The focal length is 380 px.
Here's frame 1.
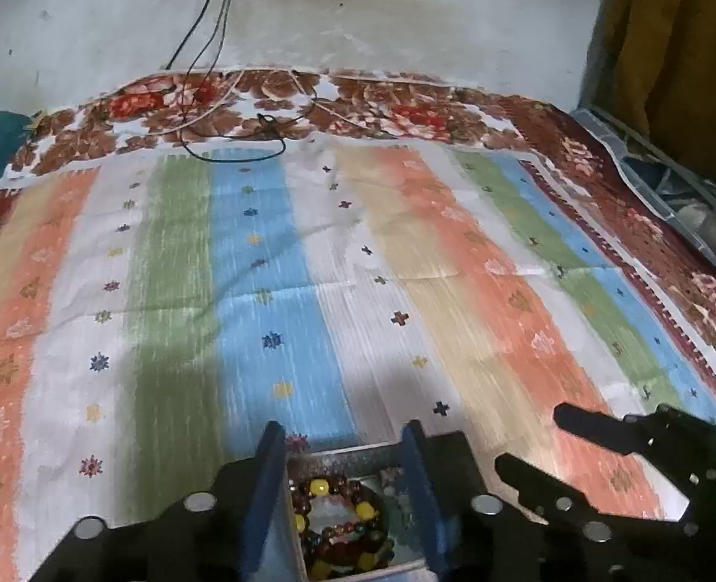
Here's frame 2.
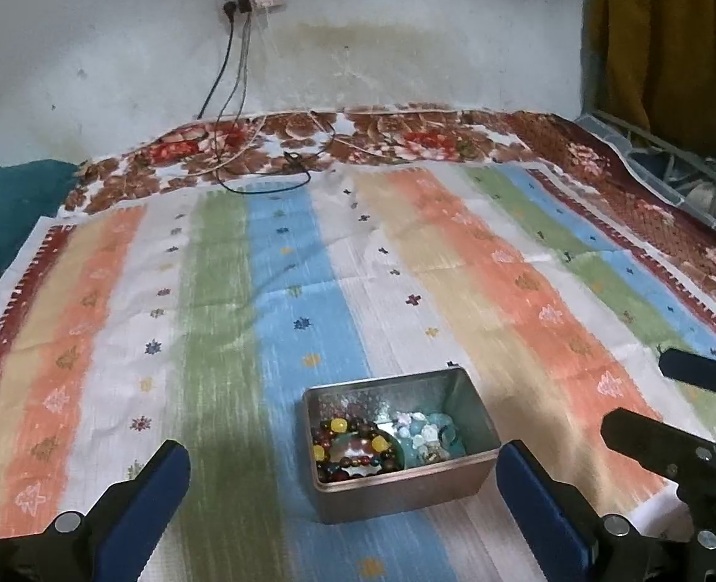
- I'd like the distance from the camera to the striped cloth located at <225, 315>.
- 459 mm.
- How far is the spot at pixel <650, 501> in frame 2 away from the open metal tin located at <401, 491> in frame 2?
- 263 mm.
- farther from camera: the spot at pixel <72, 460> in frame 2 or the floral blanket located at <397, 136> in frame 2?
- The floral blanket located at <397, 136> in frame 2.
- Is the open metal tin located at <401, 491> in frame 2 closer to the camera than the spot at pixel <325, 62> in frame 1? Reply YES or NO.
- YES.
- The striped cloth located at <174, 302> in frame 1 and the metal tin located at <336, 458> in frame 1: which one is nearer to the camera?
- The metal tin.
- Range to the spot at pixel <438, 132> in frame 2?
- 999 mm.
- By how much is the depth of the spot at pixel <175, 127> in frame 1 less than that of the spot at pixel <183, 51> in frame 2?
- 120 mm.
